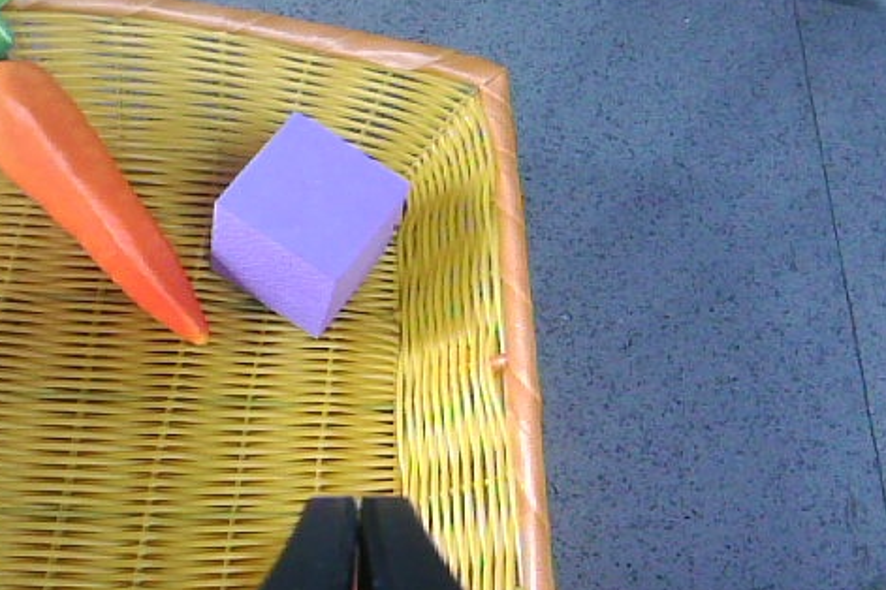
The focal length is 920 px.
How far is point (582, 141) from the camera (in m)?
0.510
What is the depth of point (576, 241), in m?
0.483
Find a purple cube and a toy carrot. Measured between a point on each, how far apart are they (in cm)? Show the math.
Purple cube: pixel (307, 218), depth ≈ 37.3 cm
Toy carrot: pixel (17, 115), depth ≈ 36.5 cm
Gap across the image ≈ 11.9 cm
Depth gap = 37.3 - 36.5 = 0.8 cm
Straight-line distance = √(gap across the image² + depth gap²) = √(11.9² + 0.8²) = 11.9 cm
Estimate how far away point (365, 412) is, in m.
0.411
